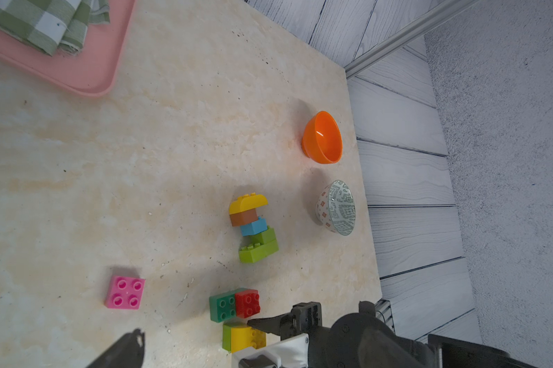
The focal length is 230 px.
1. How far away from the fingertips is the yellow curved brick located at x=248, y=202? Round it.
28cm
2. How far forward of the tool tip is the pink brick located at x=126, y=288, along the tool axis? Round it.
13cm
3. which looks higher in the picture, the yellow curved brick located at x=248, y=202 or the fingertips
the yellow curved brick located at x=248, y=202
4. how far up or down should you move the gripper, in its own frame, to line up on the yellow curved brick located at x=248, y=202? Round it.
7cm down
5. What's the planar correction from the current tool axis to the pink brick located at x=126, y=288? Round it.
13cm left and 10cm down
